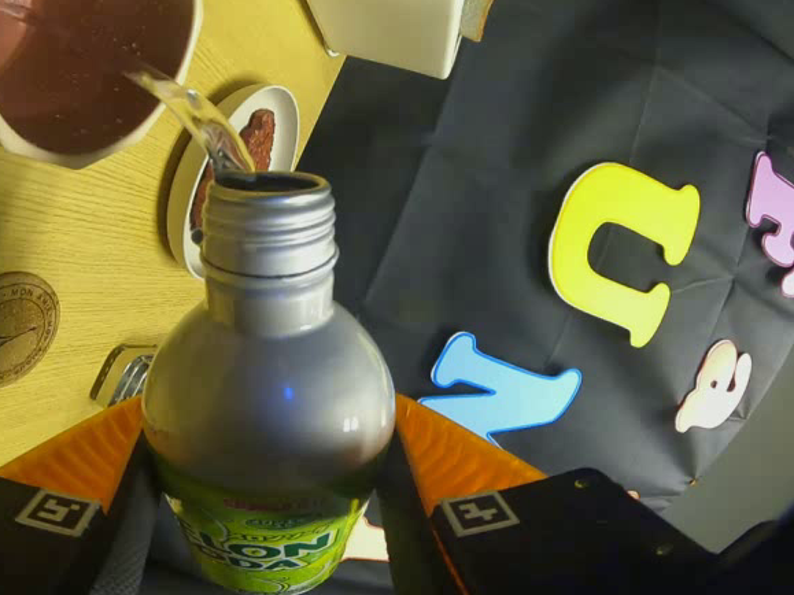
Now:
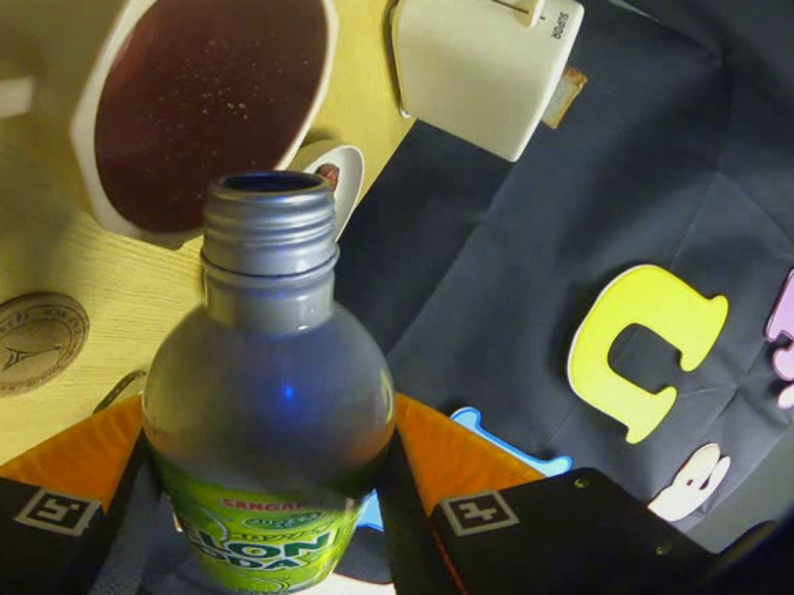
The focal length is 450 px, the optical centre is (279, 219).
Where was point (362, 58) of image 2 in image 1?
[273, 3]
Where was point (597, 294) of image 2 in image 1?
[561, 197]
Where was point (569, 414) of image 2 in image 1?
[565, 325]
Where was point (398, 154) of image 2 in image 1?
[334, 93]
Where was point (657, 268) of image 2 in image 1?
[616, 164]
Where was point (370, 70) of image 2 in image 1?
[285, 15]
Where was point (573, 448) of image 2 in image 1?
[578, 360]
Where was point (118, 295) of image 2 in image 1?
[80, 266]
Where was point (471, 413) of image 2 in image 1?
[465, 338]
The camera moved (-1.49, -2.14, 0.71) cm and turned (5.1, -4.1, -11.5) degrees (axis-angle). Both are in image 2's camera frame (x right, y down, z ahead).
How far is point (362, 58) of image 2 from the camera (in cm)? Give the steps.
Match in image 1: (273, 3)
Lens distortion: too large to triangulate
Estimated depth ~ 38.5 cm
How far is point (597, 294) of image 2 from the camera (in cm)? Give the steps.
Match in image 1: (561, 197)
Lens distortion: too large to triangulate
Estimated depth ~ 59.6 cm
